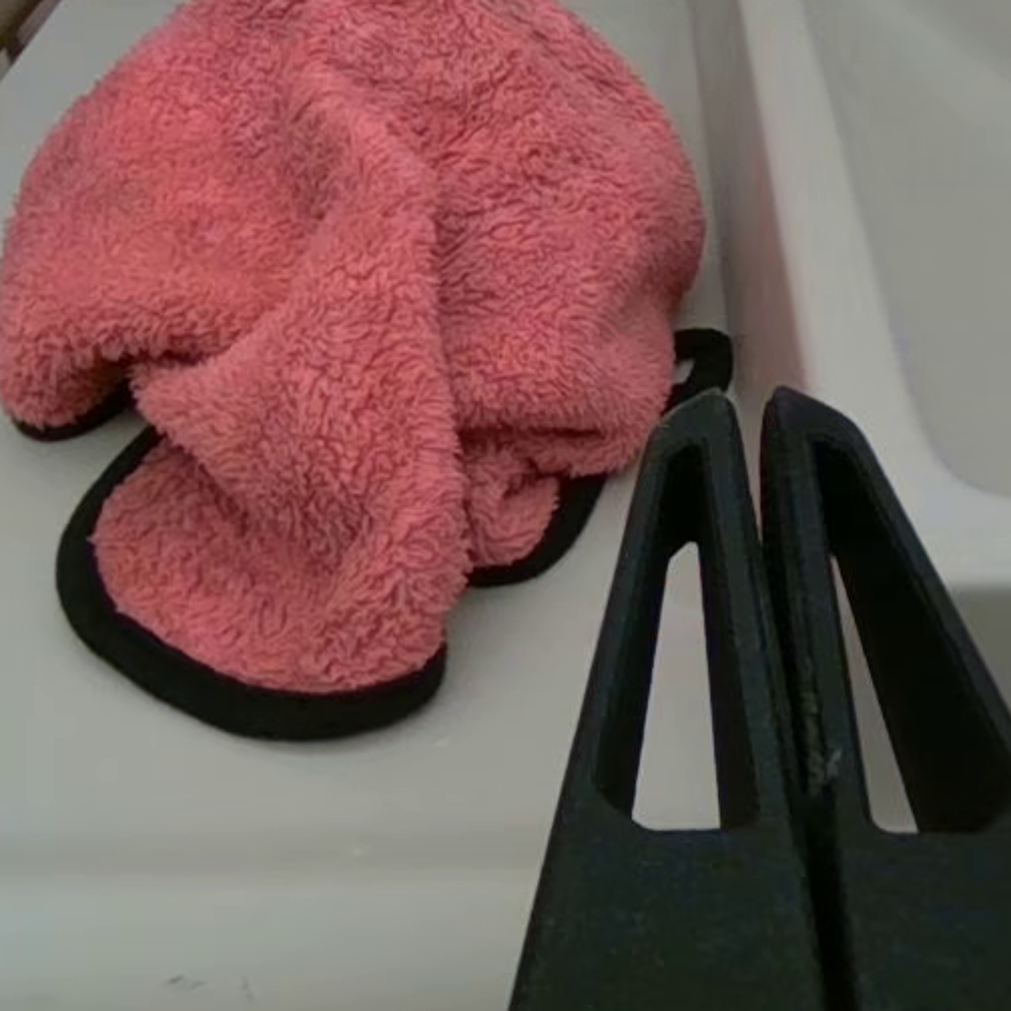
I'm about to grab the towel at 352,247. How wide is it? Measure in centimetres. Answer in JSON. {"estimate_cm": 15.1}
